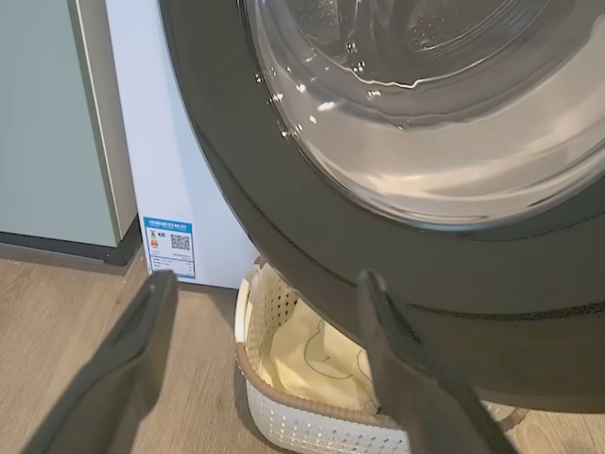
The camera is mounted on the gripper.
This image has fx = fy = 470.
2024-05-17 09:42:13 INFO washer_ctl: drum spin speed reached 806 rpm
Question: i need the depth for pixel (69, 97)
Reply in plain English.
Answer: The z-distance from the camera to pixel (69, 97) is 0.503 metres.

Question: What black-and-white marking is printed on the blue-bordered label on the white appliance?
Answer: The label has a square QR code printed on it.

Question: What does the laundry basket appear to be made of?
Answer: Molded plastic

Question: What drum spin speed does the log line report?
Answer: The log line reports a drum spin speed of 806 rpm.

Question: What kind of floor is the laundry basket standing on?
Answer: It is standing on a light brown, wood-look floor.

